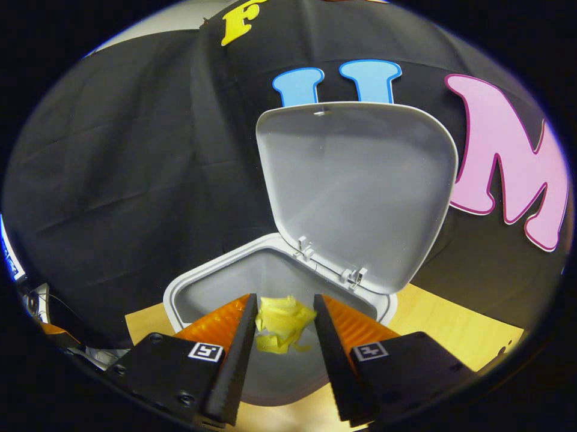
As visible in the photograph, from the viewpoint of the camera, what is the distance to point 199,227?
799 mm

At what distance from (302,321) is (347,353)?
0.056 m

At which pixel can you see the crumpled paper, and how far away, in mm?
(280, 329), 111 mm

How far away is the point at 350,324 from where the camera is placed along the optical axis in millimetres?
90

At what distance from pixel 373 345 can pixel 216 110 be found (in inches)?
32.22

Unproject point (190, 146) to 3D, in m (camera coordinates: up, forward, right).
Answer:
(0.321, 0.646, -0.385)

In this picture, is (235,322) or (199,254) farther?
(199,254)

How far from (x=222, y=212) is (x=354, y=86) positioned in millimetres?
713

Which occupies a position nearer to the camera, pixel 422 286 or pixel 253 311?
pixel 253 311

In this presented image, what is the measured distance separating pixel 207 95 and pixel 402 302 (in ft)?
3.404

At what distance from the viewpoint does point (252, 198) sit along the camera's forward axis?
759 millimetres

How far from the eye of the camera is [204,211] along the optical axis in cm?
77.9

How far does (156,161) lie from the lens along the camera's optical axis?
0.603m

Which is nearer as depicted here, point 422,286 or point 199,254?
point 422,286

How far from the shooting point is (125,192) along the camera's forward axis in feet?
2.297

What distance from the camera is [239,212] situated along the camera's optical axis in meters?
0.783

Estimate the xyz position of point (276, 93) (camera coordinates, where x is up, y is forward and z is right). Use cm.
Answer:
(43.0, 47.5, -3.0)

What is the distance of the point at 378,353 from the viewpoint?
5.3cm
